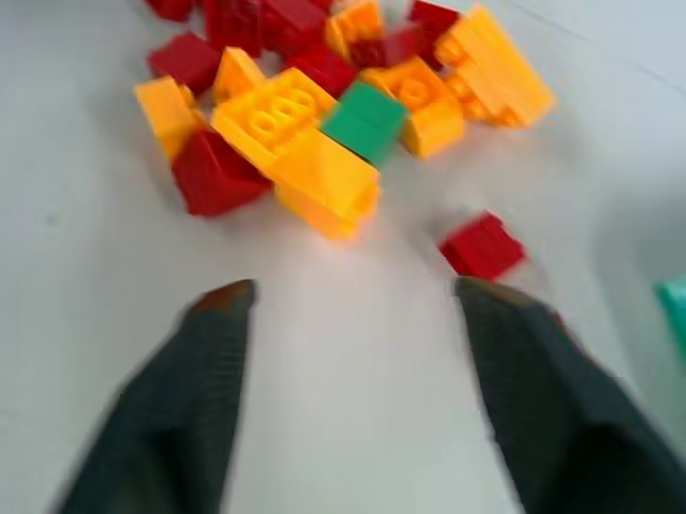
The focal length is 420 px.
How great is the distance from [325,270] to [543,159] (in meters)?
0.14

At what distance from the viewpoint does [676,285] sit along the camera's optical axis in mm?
201

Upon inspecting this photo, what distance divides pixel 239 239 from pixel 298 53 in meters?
0.10

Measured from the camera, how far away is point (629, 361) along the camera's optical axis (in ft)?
0.63

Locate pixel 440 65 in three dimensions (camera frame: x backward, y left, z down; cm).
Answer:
(-23.0, -5.6, -10.5)

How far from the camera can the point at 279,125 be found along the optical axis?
174mm

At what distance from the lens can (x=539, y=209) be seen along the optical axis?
217 millimetres

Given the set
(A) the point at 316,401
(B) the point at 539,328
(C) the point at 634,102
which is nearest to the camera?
(B) the point at 539,328

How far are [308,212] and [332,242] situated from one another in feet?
0.07

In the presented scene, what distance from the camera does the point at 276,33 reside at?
0.22 meters

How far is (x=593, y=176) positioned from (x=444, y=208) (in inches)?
3.63

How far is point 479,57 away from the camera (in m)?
0.21

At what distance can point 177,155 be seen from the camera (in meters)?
0.19

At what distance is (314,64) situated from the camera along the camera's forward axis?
0.702ft

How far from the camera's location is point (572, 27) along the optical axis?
280mm

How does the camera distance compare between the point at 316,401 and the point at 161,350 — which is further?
the point at 316,401

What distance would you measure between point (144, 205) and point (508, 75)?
19.0 cm

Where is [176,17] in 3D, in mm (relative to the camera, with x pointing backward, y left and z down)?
(-232, 89, -133)

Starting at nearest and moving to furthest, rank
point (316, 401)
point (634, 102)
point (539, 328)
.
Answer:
1. point (539, 328)
2. point (316, 401)
3. point (634, 102)

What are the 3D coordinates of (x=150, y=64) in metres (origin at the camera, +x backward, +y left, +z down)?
(-0.205, 0.092, -0.094)

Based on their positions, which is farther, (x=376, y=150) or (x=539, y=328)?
(x=376, y=150)

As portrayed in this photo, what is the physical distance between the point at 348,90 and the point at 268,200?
0.06m
